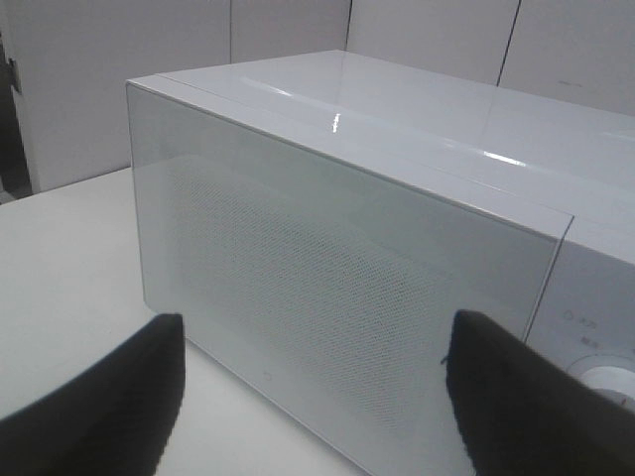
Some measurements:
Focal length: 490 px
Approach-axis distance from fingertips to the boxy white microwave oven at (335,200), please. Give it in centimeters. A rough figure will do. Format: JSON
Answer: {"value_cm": 18}
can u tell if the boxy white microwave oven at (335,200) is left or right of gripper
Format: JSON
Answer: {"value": "right"}
